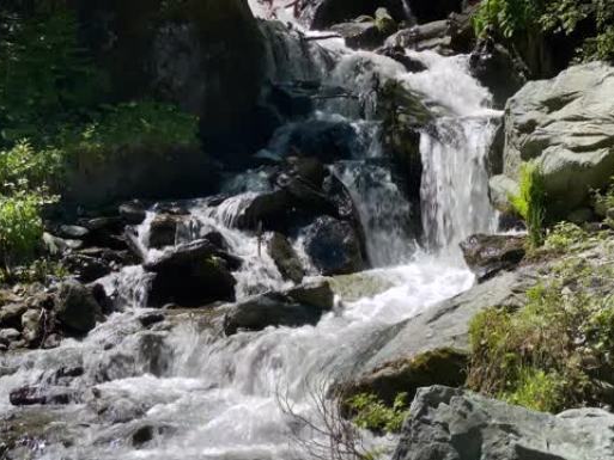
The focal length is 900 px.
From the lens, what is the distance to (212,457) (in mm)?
7221

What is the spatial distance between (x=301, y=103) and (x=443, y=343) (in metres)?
11.5

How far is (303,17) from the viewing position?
79.7ft

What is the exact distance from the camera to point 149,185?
15023 millimetres

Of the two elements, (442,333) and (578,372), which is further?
(442,333)

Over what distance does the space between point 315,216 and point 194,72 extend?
5250 millimetres

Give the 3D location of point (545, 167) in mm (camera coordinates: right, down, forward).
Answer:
(2673, -698, 10027)

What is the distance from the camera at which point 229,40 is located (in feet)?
58.3

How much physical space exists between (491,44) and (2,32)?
9.22m

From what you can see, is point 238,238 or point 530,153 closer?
point 530,153

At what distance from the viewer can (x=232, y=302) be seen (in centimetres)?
1181

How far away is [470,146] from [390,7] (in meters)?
11.1

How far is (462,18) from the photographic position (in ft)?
65.6

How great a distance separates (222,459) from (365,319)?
11.8 ft

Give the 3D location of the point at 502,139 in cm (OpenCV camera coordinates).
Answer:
(264, -123, 1211)

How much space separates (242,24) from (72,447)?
472 inches

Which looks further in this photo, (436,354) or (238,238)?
(238,238)

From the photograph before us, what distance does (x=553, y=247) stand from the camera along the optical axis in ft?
28.0

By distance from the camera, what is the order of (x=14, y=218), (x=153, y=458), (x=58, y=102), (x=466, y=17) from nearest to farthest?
(x=153, y=458), (x=14, y=218), (x=58, y=102), (x=466, y=17)

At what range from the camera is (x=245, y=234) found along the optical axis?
524 inches

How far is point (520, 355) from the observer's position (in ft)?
20.9

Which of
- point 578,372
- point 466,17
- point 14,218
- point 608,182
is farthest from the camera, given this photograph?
point 466,17

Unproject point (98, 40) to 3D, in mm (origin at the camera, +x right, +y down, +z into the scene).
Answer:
(-3839, -3509, 16613)
